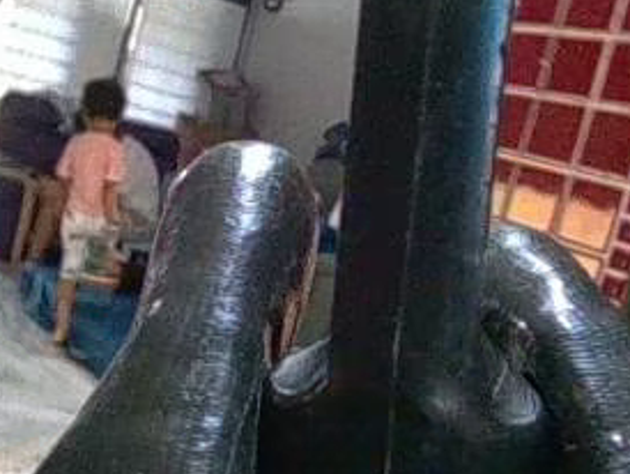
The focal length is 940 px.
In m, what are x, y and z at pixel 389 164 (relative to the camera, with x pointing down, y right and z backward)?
(-0.005, 0.005, -0.065)

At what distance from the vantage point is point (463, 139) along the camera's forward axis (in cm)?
6.5

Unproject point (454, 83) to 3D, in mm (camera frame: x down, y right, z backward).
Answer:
(-10, 10, -65)

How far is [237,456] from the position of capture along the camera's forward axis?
0.197 ft

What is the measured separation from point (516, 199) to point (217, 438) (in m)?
0.654

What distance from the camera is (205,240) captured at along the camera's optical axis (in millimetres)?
77

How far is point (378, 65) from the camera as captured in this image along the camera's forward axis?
0.065 meters

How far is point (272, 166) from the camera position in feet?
0.306

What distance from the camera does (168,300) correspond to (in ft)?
0.235

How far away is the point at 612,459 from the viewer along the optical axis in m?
0.062

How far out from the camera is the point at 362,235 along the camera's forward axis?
6.7cm

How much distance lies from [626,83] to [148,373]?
2.117ft

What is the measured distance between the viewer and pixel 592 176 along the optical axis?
66.0 cm

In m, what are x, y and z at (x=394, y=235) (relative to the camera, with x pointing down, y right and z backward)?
(0.000, 0.005, -0.065)
